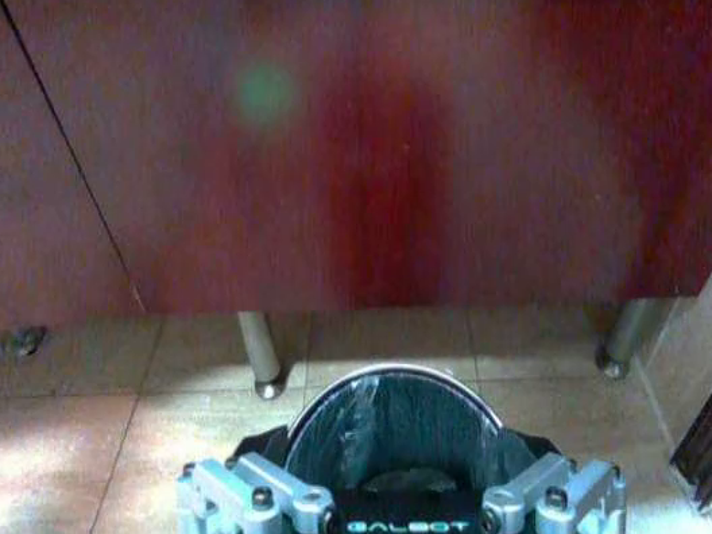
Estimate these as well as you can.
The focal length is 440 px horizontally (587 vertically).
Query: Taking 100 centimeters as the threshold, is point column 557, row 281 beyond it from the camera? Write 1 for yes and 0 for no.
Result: 0
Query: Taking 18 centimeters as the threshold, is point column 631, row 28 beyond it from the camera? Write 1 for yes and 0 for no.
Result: 1
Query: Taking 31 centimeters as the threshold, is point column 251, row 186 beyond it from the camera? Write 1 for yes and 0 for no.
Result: 1
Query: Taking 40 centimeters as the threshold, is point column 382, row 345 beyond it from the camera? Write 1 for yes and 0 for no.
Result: 1
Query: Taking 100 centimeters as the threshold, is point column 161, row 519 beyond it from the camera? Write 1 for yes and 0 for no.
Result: 0
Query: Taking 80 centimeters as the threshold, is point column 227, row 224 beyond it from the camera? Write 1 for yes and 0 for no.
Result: 0
